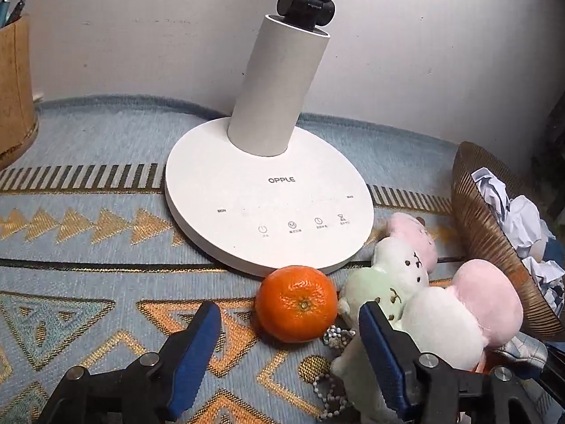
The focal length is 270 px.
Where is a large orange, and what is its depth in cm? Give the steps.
Position in the image: (295, 302)
Edges: (255, 304), (336, 304)
Size in pixels = 336 − 255 = 81 px
Real size ≈ 3.9 cm
Distance from the camera = focal length × real size / size in pixels = 270 × 3.9 / 81 = 13.0 cm
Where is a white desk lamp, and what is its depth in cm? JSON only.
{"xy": [265, 197], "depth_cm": 17.5}
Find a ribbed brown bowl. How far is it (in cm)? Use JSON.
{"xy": [484, 238], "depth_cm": 17.6}
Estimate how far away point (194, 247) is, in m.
0.155
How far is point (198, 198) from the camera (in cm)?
15.6
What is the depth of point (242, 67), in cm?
21.2
